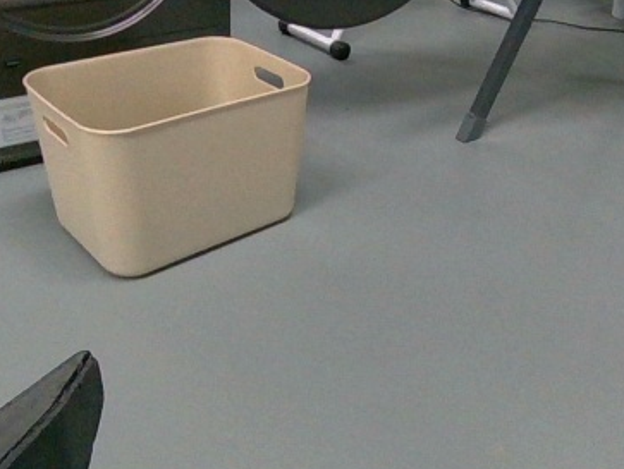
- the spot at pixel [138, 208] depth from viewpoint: 97 cm
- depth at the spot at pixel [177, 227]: 103 cm
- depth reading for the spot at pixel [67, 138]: 95 cm
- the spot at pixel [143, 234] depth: 100 cm
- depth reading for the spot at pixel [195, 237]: 106 cm
